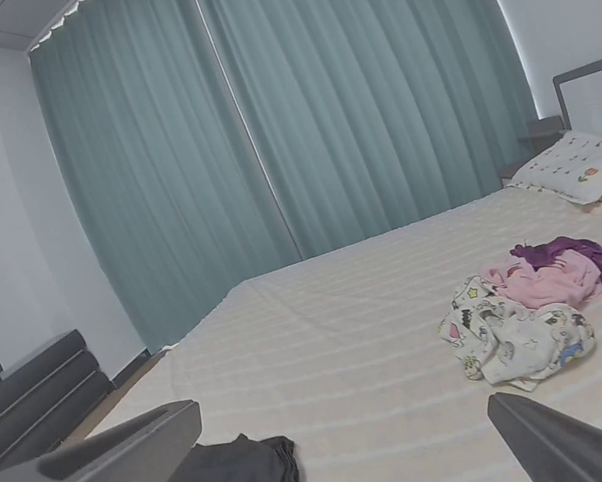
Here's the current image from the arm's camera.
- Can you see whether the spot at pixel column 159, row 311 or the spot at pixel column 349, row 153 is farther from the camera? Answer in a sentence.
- Ranking the spot at pixel column 159, row 311 and the spot at pixel column 349, row 153 by depth, the farther comes out as the spot at pixel column 159, row 311.
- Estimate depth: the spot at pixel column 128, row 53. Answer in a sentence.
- Judging by eye, the spot at pixel column 128, row 53 is 6.3 feet from the camera.
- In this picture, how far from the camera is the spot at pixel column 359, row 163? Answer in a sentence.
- The spot at pixel column 359, row 163 is at a depth of 5.9 feet.
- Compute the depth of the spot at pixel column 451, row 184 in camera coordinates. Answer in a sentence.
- Measured from the camera, the spot at pixel column 451, row 184 is 5.7 feet away.
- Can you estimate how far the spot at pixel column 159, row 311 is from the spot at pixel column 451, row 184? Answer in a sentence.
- The segment joining the spot at pixel column 451, row 184 and the spot at pixel column 159, row 311 has a length of 7.7 feet.
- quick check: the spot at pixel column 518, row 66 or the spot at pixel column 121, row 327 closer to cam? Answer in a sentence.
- Of the spot at pixel column 121, row 327 and the spot at pixel column 518, row 66, the one nearer the lens is the spot at pixel column 518, row 66.
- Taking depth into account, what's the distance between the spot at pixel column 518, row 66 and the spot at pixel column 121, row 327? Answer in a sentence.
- A string stretched from the spot at pixel column 518, row 66 to the spot at pixel column 121, row 327 would measure 11.1 feet.
